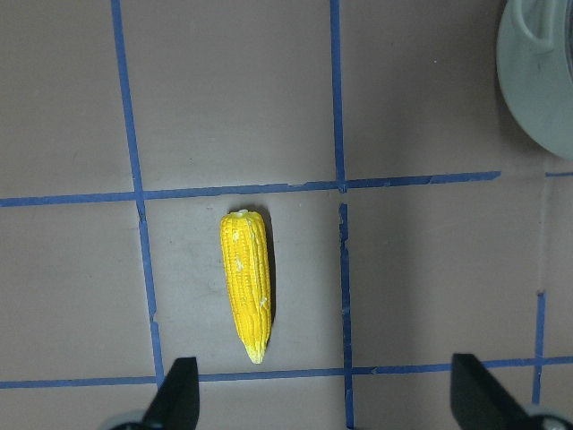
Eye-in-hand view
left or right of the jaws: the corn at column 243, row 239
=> left
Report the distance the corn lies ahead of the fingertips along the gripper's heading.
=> approximately 0.291 m
